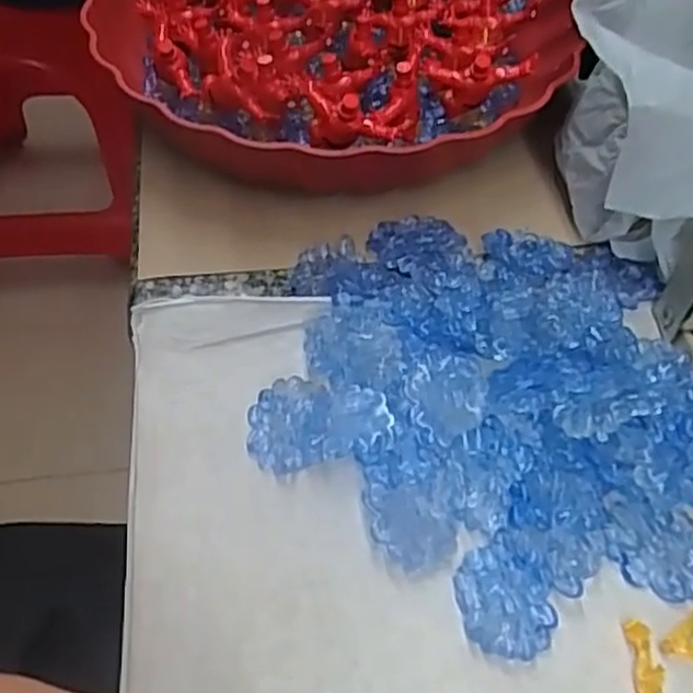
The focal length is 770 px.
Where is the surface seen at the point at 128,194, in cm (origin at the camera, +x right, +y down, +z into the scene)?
(-32.4, -22.6, 111.0)

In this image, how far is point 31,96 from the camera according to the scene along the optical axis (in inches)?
53.96

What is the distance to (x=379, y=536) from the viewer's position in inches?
10.17

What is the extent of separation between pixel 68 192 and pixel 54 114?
0.487ft

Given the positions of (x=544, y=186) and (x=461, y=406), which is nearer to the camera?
(x=461, y=406)

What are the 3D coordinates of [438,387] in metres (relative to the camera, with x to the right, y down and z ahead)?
(0.033, 0.014, 0.285)

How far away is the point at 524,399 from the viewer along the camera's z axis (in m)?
0.28

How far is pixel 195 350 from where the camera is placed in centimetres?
30.2

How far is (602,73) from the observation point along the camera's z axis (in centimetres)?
34.0

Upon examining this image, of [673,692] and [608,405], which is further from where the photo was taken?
[608,405]

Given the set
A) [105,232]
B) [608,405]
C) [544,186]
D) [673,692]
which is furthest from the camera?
[105,232]

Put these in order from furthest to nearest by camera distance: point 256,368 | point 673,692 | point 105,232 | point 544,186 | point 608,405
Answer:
point 105,232
point 544,186
point 256,368
point 608,405
point 673,692

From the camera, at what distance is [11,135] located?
4.669 feet

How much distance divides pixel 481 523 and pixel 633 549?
5.1cm

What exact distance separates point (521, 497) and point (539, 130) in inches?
7.35

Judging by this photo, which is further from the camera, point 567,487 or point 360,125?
point 360,125

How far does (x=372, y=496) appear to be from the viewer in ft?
0.87

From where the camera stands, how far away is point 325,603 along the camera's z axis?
25.6 centimetres

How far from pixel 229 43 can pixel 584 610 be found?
0.27 metres

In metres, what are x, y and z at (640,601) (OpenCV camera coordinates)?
(0.094, 0.081, 0.263)

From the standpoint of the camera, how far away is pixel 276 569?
25.9 centimetres

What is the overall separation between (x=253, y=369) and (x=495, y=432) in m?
0.09

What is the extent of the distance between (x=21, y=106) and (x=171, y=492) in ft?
4.42
